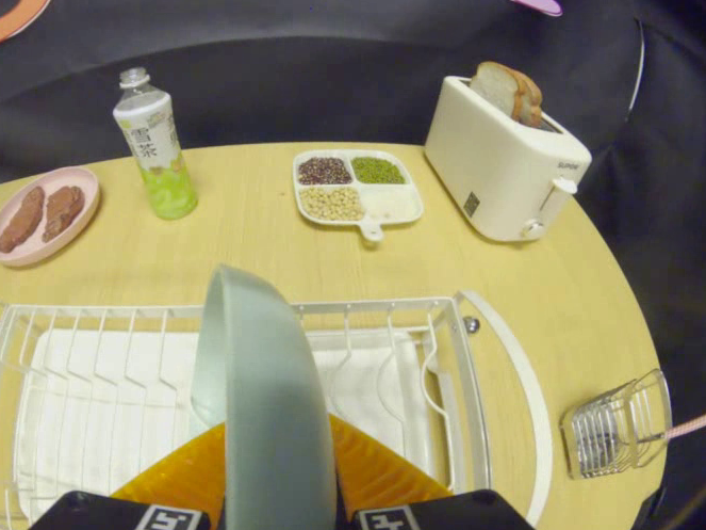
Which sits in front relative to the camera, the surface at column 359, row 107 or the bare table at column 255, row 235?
The bare table at column 255, row 235.
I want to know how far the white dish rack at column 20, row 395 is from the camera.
The white dish rack at column 20, row 395 sits about 19.4 cm away.
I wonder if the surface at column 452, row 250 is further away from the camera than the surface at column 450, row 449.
yep
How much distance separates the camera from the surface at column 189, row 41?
That's 37.8 cm.
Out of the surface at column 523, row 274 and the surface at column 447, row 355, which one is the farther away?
The farther one is the surface at column 523, row 274.
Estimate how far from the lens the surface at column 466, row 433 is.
It's about 26.7 cm away.
